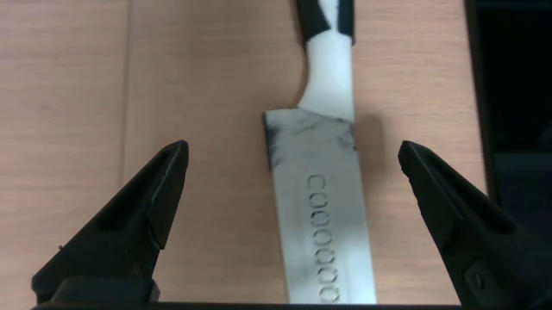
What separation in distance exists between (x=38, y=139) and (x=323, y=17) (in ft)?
0.608

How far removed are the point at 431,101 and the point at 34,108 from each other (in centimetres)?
24.9

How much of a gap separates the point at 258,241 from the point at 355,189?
6.2 centimetres

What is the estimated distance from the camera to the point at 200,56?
0.597 feet

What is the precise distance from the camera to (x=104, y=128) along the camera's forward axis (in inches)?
6.75

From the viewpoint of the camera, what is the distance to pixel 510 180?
0.545ft

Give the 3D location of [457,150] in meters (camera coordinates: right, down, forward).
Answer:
(0.113, -0.003, 0.172)

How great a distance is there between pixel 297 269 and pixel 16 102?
7.74 inches

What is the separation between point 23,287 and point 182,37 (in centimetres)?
17.2

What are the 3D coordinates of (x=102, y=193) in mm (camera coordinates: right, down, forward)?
(-102, 22, 164)

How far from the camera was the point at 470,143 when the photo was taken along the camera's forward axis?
0.173 metres

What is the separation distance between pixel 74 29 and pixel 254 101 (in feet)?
0.422

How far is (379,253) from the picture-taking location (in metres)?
0.162

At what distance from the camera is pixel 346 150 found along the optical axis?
154mm

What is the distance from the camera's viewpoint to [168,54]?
0.182 meters

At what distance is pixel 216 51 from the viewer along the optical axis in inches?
7.20

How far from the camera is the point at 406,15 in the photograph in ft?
0.606

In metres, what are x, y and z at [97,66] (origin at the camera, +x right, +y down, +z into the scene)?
(-0.114, -0.057, 0.179)
